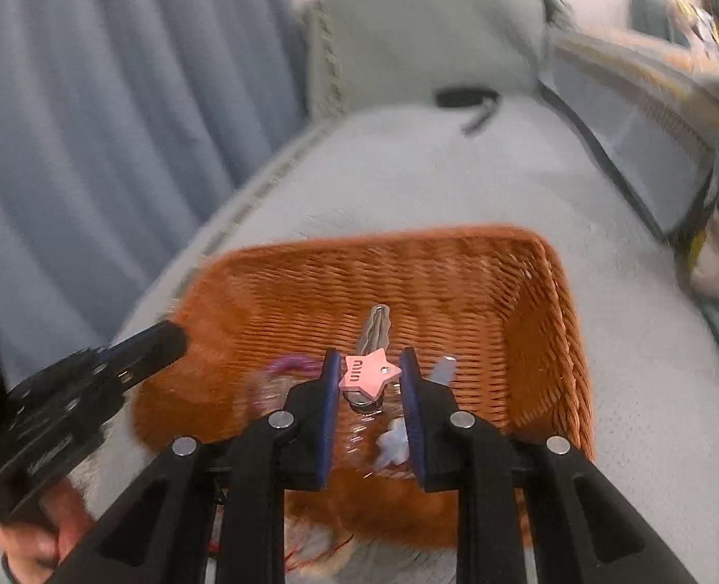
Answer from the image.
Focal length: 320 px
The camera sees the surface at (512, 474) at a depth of 64mm.
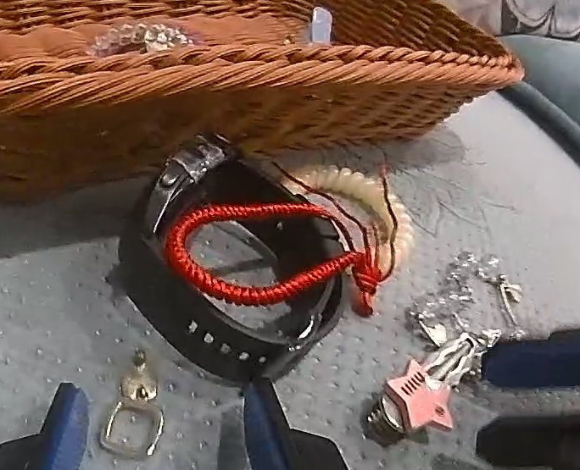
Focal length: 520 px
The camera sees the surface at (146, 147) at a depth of 164mm.
